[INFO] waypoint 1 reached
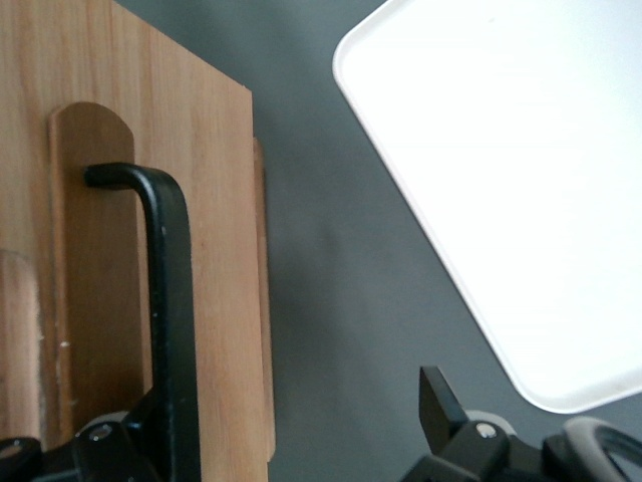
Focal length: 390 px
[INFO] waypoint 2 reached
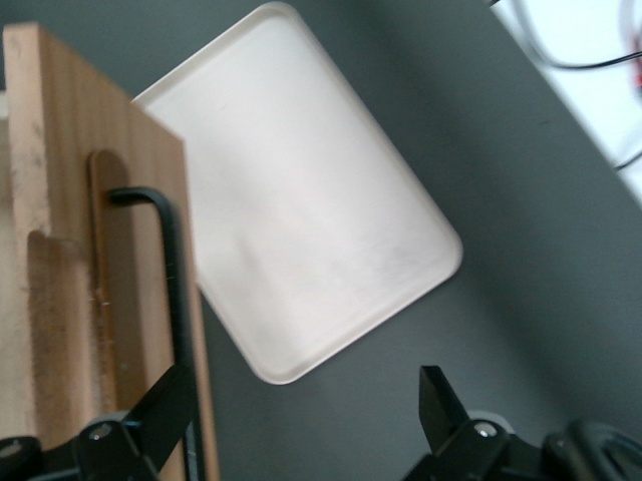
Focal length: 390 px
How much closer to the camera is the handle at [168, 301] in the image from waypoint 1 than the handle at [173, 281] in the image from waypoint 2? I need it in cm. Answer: 7.9 centimetres
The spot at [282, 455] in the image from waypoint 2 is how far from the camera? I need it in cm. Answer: 44.2 centimetres
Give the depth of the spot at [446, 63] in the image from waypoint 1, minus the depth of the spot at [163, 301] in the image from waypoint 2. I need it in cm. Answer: 13.0 centimetres
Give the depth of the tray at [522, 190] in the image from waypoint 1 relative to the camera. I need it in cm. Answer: 32.8 centimetres
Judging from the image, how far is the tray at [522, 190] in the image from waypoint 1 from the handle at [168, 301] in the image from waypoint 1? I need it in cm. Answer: 30.8 centimetres
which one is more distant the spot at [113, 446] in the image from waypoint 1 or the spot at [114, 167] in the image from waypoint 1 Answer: the spot at [114, 167] in the image from waypoint 1
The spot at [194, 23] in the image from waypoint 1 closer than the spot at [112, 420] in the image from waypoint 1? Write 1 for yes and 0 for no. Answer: 0
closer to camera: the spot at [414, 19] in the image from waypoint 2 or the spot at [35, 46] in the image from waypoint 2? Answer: the spot at [35, 46] in the image from waypoint 2
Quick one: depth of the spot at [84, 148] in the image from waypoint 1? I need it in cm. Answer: 13.4 centimetres
